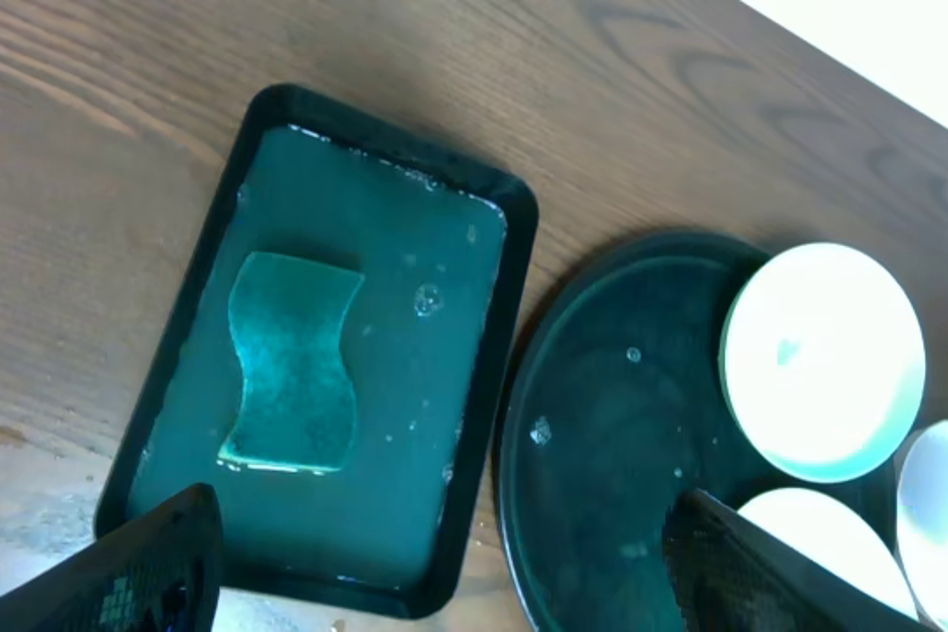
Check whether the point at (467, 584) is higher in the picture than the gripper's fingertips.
Nope.
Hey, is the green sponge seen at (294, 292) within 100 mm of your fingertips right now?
Nope
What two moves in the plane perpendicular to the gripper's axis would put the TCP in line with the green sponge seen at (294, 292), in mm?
Move the gripper 84 mm left and 56 mm down.
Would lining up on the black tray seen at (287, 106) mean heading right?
Nope
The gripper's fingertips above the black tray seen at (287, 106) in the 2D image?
Nope.
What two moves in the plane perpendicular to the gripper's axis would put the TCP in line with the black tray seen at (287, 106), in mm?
In the end effector's frame, pointing the fingers straight at the black tray seen at (287, 106) calls for a shift of 96 mm left and 35 mm up.
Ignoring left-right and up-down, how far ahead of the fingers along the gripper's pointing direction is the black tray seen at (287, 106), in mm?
About 293 mm, forward only.
